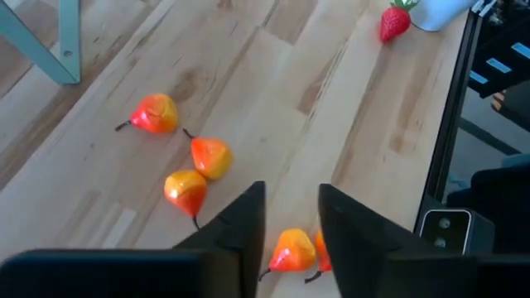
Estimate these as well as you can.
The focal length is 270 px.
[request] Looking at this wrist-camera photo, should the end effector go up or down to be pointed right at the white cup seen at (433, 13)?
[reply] up
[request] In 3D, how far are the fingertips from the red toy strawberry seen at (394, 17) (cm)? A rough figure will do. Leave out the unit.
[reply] 27
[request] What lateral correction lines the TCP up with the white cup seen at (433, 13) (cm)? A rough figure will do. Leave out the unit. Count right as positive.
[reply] 18
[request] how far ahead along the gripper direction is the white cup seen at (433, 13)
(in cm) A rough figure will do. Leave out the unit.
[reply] 24
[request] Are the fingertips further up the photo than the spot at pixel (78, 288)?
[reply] yes
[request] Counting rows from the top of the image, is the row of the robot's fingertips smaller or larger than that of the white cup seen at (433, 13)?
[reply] larger
